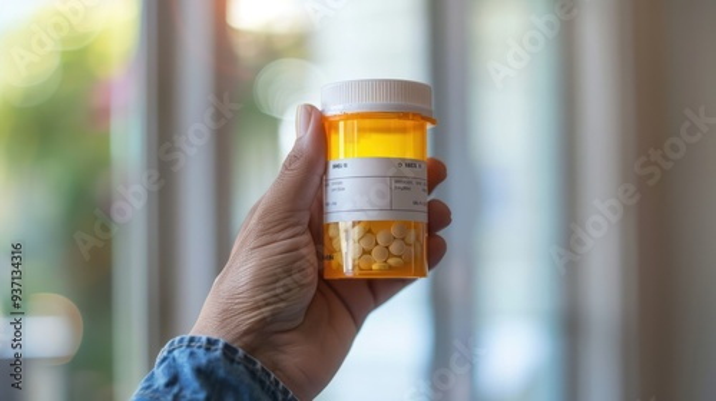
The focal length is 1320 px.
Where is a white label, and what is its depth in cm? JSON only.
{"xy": [375, 189], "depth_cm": 48.9}
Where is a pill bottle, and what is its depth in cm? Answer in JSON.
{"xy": [375, 178], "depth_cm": 48.9}
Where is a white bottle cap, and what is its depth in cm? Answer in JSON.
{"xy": [377, 96], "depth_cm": 50.2}
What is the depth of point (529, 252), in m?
0.657
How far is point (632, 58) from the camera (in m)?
0.649
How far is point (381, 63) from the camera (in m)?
0.671
